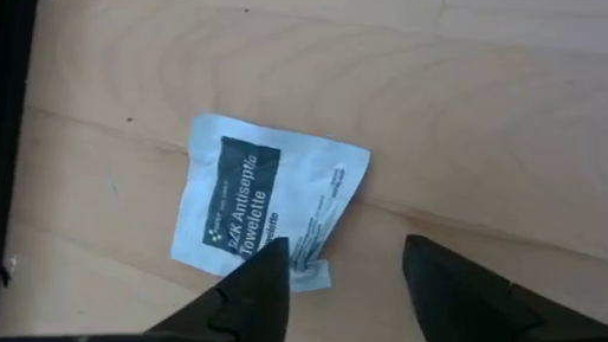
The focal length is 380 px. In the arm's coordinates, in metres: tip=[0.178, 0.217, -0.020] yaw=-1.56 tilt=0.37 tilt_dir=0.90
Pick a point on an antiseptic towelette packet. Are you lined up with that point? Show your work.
Antiseptic towelette packet: pixel (264, 198)
Spot straight below the gripper: (345, 249)
Gap right in the image ≈ -0.022 m
Gap up in the image ≈ 0.015 m
Image right, in the arm's axes = (cos(yaw), sin(yaw)) = (cos(-1.56), sin(-1.56)) = (0.011, -1.000)
Image up, in the arm's axes = (-sin(yaw), cos(yaw)) = (1.000, 0.011)
Move = gap right × image right + gap up × image up = -0.022 × (0.011, -1.000) + 0.015 × (1.000, 0.011) = (0.015, 0.022) m
New position = tip + move = (0.178, 0.217) + (0.015, 0.022) = (0.193, 0.239) m
Distance to move = √(0.015² + 0.022²) = 0.027 m
Lined up (within 0.02 m)? 0.027 ≥ 0.02, so no
